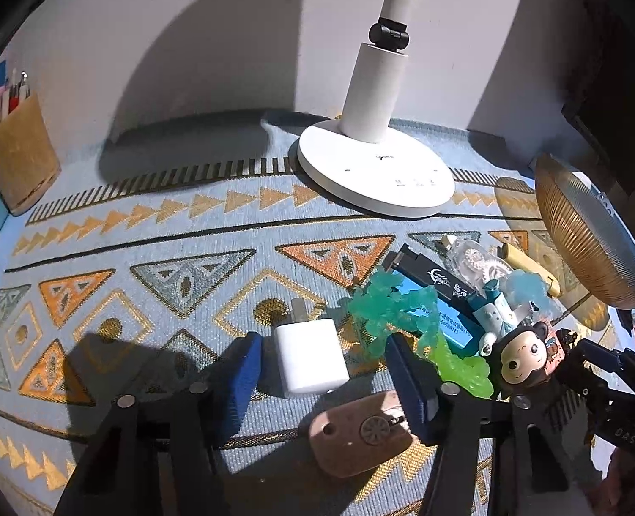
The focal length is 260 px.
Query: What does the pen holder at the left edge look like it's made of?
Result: wood or cardboard
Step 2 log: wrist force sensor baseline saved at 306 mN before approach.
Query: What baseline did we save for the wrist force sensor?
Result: 306 mN
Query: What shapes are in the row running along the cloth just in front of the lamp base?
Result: small yellow-orange triangles
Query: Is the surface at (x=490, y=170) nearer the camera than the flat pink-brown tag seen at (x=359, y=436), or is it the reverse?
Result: flat pink-brown tag seen at (x=359, y=436)
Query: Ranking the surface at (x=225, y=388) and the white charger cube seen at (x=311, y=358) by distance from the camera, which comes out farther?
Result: white charger cube seen at (x=311, y=358)
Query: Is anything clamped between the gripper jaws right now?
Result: no, nothing clamped
